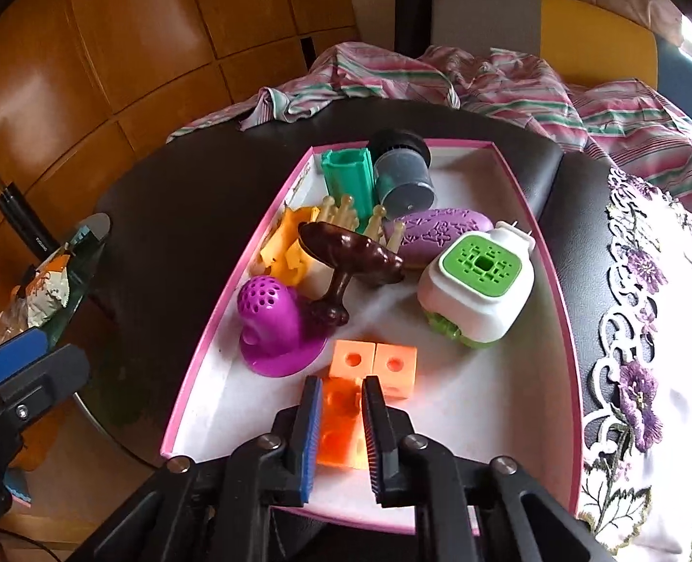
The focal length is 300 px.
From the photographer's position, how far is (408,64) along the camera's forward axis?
0.509 meters

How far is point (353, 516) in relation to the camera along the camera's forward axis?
103 mm

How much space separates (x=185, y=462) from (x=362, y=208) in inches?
7.63

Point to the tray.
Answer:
(232, 296)

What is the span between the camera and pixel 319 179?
0.294m

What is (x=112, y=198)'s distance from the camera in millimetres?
495

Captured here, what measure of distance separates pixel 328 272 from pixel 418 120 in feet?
1.064

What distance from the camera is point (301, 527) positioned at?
10.9cm

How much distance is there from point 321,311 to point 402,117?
375 millimetres

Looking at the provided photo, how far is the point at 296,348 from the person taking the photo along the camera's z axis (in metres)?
0.165

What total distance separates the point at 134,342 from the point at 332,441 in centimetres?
20.2

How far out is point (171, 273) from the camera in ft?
0.833

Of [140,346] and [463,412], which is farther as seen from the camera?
[140,346]

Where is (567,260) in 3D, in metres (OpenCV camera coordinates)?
(0.169, -0.019, 0.180)

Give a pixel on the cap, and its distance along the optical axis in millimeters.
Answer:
(276,330), 150 millimeters

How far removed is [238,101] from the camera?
34.15 inches

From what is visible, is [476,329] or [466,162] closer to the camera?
[476,329]

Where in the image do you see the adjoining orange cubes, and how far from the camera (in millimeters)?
[379,363], 133 millimeters

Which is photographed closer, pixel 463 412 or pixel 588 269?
pixel 463 412

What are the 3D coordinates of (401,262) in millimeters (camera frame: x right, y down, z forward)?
(28, -10, 148)
